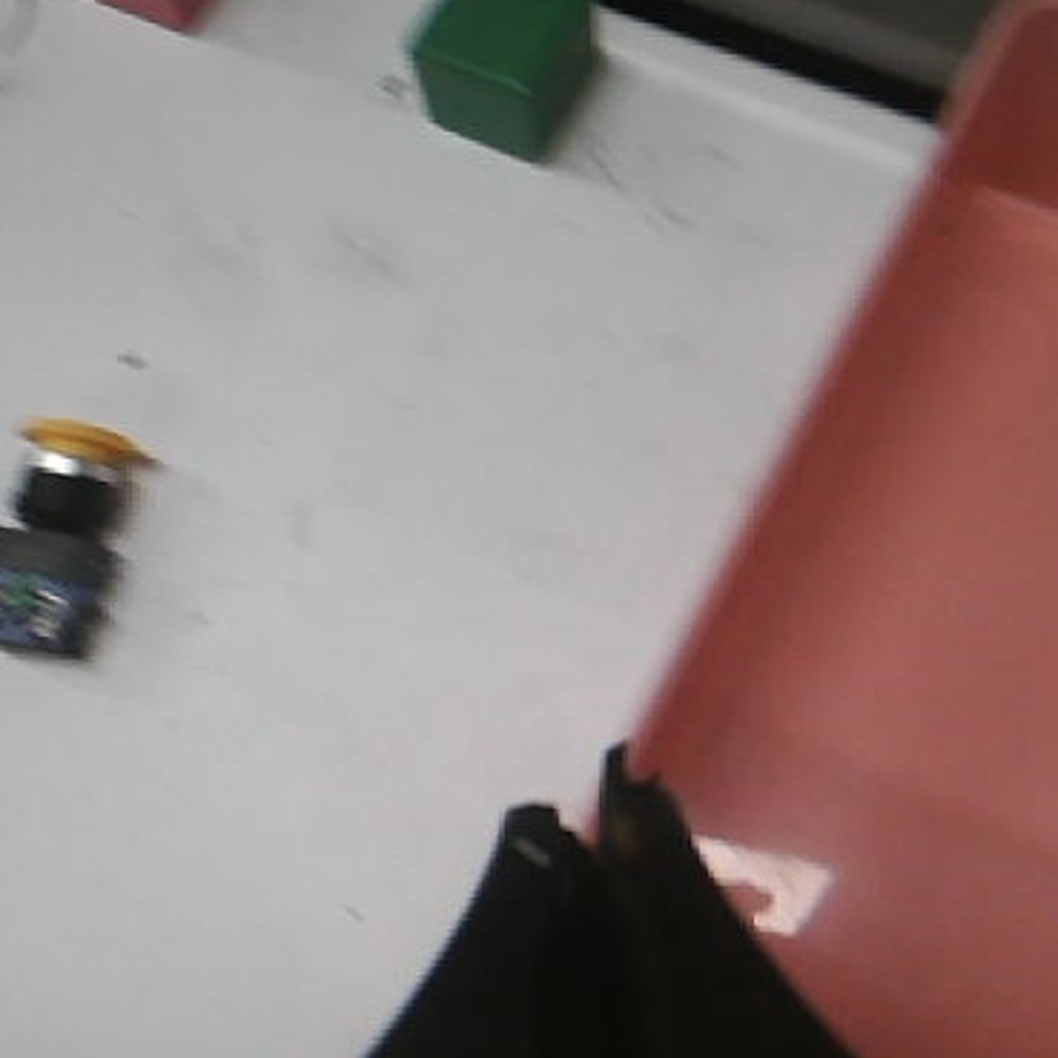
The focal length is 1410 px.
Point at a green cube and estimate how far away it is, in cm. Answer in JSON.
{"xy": [503, 53], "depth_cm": 47.6}
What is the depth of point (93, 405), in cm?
50.6
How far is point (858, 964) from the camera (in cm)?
42.7
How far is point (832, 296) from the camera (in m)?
0.493
